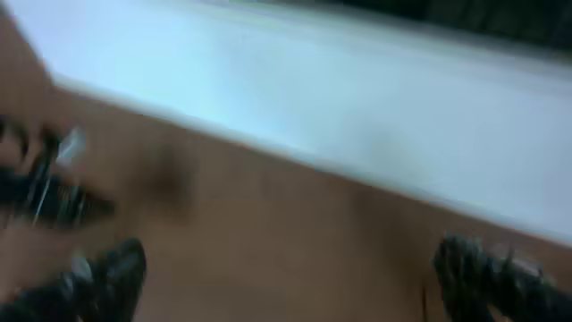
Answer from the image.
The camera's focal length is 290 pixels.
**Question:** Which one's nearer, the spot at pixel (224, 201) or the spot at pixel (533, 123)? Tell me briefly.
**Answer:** Closer: the spot at pixel (533, 123)

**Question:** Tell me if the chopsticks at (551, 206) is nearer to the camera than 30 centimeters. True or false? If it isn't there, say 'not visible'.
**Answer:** not visible

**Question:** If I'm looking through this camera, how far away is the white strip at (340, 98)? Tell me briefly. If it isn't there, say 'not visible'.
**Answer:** Approximately 63.4 centimeters.

